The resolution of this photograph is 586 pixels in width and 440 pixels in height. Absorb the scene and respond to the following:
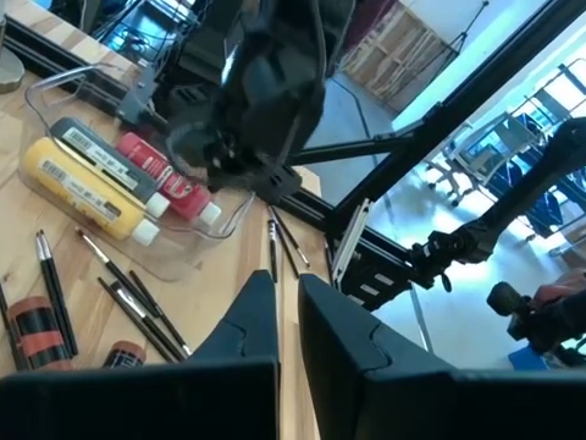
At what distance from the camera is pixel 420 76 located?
4803 millimetres

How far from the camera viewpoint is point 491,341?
116.44 inches

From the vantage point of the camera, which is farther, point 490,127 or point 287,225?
point 490,127

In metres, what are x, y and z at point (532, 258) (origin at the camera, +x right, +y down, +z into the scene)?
(2.916, 0.471, 5.030)

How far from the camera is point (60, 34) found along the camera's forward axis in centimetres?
64.1

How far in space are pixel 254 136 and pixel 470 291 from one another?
3385 millimetres

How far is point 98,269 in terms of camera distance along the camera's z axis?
0.418m

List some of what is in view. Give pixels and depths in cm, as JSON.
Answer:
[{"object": "yellow bottle", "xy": [84, 190], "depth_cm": 42.2}]

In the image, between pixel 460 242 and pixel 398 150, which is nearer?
pixel 398 150

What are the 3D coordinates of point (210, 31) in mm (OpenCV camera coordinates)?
(-113, -256, 530)

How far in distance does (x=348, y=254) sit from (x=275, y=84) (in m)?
0.440

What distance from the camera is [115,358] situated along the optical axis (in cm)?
34.1

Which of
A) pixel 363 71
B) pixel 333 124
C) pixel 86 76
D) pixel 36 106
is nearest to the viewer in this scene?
pixel 36 106

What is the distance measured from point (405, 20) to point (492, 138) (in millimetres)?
1630

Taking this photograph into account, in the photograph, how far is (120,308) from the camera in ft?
1.331

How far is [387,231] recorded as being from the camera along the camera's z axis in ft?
9.986

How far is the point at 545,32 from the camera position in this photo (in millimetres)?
532

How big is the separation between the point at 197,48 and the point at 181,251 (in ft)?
0.908
